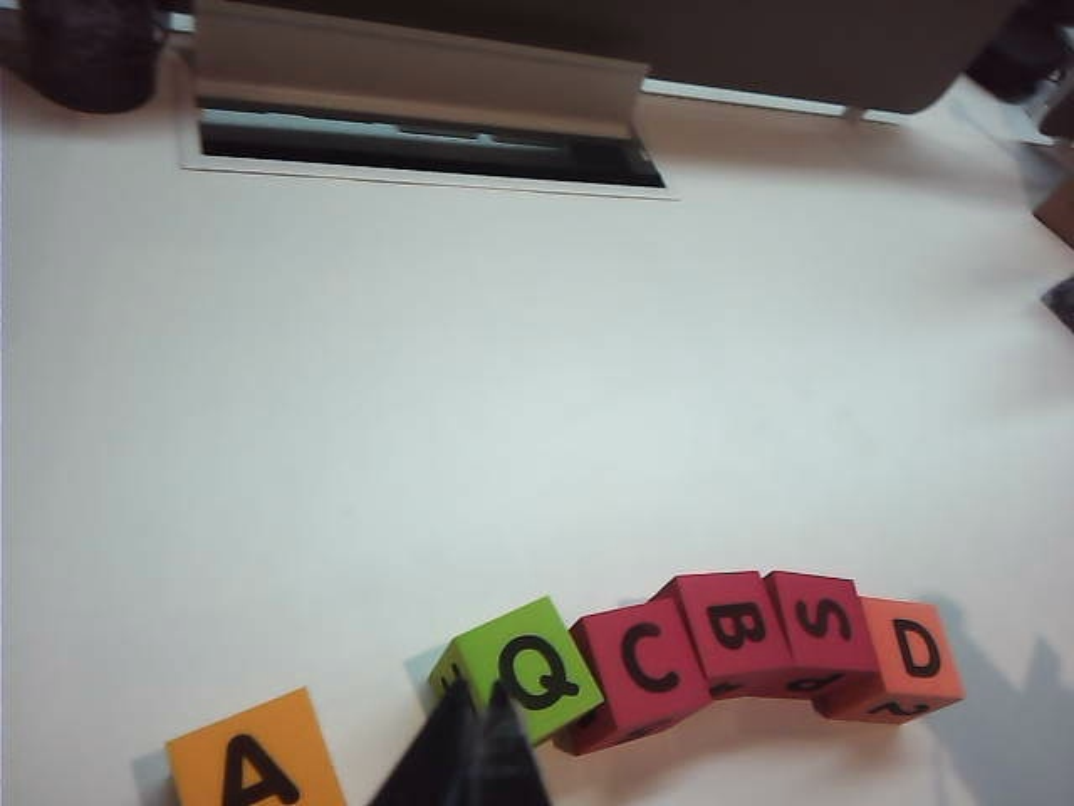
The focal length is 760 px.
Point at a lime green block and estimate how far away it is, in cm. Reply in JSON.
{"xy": [524, 647], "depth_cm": 33.1}
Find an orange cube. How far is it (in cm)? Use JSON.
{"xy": [918, 680], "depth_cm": 39.0}
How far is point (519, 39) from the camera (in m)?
0.64
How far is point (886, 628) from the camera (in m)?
0.40
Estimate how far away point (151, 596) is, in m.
0.34
